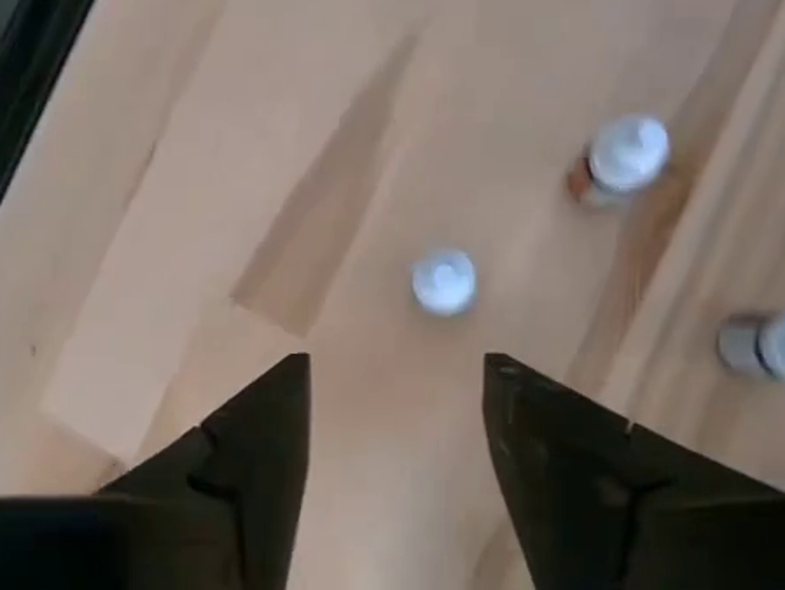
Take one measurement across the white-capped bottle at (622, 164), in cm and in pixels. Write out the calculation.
True size ≈ 1.8 cm
Edge pixels: (596, 138), (644, 186)
Size in the image = √((644 − 596)² + (186 − 138)²) = 68 px
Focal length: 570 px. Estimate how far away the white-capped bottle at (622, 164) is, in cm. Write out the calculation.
Distance = focal length × true size / size in the image = 570 × 1.8 / 68 = 15.1 cm
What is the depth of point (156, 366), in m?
0.204
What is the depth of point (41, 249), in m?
0.215
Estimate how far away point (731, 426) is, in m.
0.174
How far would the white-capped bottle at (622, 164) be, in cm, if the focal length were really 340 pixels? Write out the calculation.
Distance = focal length × true size / size in the image = 340 × 1.8 / 68 = 9.0 cm
